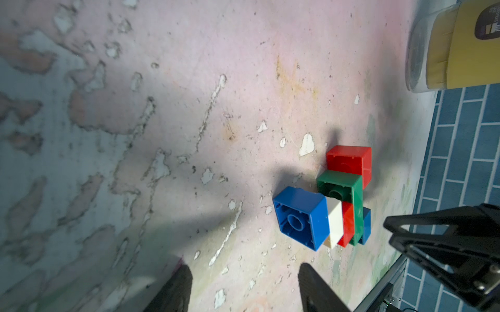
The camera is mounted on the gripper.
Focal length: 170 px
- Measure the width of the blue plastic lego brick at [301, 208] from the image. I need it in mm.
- about 45 mm
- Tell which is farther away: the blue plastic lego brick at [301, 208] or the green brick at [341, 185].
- the green brick
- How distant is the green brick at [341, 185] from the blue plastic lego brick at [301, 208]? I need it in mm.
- about 48 mm
